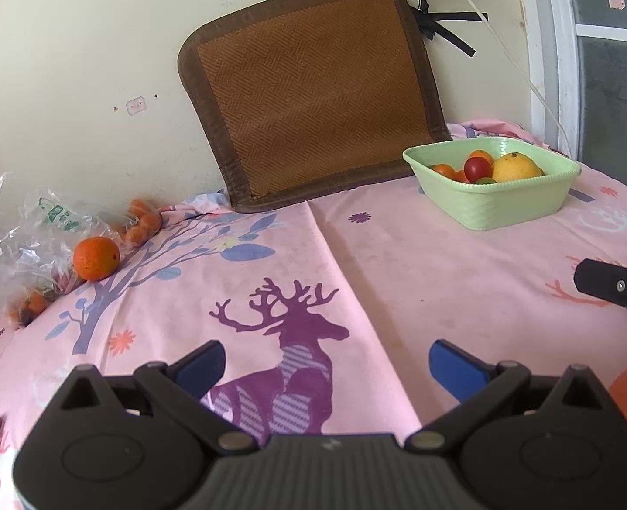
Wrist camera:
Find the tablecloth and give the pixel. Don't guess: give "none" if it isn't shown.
column 411, row 273

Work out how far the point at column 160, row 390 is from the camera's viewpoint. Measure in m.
0.074 meters

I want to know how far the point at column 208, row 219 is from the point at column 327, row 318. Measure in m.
0.328 meters

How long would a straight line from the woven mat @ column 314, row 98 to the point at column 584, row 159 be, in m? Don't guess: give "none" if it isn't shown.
0.530 meters

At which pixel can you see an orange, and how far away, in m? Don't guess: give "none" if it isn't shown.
column 96, row 258, 0.370 meters

